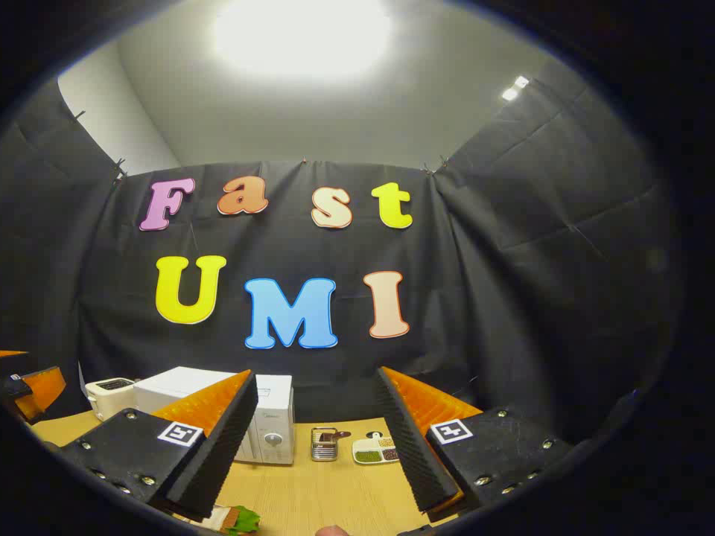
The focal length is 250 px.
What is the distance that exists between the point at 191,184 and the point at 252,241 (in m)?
0.504

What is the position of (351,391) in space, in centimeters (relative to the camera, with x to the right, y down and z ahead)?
(-0.2, 53.7, 80.6)

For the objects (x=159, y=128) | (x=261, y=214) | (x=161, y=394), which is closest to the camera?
(x=161, y=394)

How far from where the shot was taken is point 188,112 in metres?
1.348

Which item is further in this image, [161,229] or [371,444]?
[161,229]

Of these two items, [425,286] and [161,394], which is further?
[425,286]

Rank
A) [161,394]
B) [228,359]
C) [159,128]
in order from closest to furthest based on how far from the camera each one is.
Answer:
[161,394], [228,359], [159,128]

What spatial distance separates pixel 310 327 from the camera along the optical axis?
0.850 meters

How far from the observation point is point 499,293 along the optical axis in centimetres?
86.3

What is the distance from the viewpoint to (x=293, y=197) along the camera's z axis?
1013mm

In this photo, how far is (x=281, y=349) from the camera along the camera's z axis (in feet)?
2.605

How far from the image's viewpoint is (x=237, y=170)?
991 mm

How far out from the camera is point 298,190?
1034mm

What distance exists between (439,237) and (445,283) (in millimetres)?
256

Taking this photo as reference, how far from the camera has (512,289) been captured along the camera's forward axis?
0.802 metres

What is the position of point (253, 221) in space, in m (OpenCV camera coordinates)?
(-0.432, -0.228, 0.922)

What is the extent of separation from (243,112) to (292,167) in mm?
1311

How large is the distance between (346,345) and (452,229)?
79.3 cm

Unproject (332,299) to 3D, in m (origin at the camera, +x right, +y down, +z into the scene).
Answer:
(-0.094, 0.139, 0.909)

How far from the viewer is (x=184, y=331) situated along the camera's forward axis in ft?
2.312

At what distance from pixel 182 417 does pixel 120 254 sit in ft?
3.861

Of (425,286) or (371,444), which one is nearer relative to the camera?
(371,444)

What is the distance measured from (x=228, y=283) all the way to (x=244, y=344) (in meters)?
0.274
